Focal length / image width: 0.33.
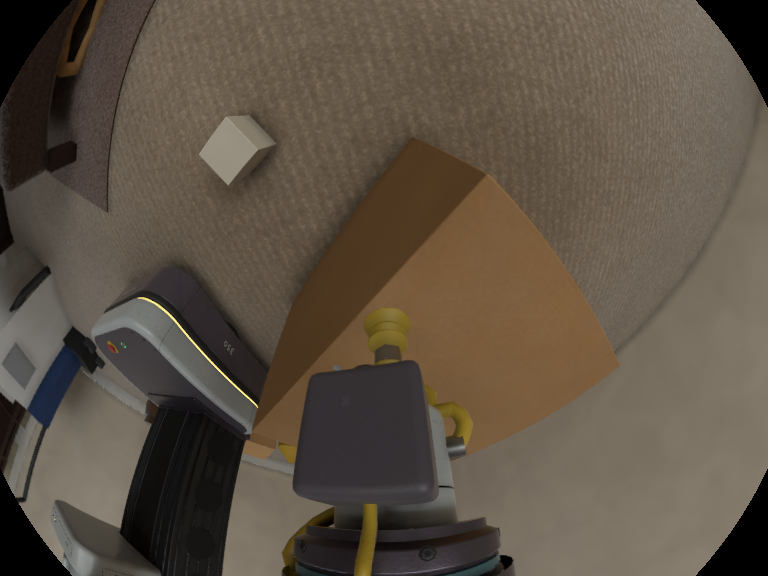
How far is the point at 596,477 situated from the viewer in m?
0.66

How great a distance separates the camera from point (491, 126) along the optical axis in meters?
0.40

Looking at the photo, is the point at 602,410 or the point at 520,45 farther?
the point at 602,410

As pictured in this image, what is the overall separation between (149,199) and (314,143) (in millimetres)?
483

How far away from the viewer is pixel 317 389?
0.06 m

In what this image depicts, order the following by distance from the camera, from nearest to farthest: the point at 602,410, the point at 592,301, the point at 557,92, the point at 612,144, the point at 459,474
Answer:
the point at 557,92 < the point at 612,144 < the point at 592,301 < the point at 602,410 < the point at 459,474

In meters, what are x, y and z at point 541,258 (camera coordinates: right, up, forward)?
(0.116, 0.022, 0.163)

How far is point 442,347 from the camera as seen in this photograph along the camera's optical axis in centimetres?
21.7

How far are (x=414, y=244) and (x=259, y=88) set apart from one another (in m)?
0.46

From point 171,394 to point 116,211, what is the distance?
58.3cm

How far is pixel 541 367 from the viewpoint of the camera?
0.25 meters

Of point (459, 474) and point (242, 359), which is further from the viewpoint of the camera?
point (459, 474)

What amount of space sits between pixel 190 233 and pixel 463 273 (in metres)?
0.66

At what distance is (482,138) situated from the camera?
0.41 metres

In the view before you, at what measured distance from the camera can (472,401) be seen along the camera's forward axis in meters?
0.29

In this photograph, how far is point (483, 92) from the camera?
14.02 inches

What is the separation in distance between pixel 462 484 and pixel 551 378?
1.63m

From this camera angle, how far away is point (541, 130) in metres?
0.39

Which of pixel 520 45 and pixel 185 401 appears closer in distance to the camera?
pixel 520 45

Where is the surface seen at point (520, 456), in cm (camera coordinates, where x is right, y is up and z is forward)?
(78.5, -96.8, 110.0)

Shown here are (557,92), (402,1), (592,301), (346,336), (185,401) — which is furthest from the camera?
(592,301)

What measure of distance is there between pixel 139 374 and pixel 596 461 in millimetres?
1850

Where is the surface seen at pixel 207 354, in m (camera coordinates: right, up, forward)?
(-0.462, -0.174, 0.543)
